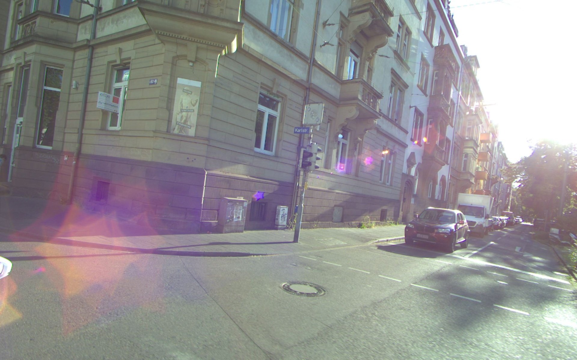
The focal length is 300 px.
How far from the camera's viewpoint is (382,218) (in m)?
19.1

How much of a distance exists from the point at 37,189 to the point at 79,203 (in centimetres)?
229

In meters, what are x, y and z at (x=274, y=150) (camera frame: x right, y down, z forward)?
(-0.56, -1.35, 10.89)

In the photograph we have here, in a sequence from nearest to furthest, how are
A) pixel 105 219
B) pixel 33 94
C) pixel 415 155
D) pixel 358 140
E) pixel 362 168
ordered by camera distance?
pixel 105 219 < pixel 33 94 < pixel 358 140 < pixel 362 168 < pixel 415 155

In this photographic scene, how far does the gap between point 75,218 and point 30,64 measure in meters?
7.23

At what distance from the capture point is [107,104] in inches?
373

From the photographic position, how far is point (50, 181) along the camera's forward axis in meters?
10.7

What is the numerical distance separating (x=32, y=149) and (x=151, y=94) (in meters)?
5.84

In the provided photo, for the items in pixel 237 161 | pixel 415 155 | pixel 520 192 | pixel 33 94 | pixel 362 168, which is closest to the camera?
pixel 237 161

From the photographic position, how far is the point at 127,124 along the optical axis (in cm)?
895

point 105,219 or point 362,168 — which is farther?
point 362,168

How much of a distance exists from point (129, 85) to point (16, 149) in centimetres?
584

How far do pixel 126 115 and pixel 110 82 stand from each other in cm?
189

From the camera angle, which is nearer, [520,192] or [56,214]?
[56,214]

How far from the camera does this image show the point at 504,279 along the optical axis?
7539 millimetres

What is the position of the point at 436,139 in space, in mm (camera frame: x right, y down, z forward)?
(11729, -3744, 23663)

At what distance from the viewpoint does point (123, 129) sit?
354 inches

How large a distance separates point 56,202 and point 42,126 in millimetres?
4701

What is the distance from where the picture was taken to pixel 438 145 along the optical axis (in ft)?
83.6

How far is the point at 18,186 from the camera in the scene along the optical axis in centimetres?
1043

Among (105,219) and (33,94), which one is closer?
(105,219)

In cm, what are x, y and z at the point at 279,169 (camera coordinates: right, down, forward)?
(-37, -65, 1087)

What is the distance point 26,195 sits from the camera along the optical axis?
1006 cm
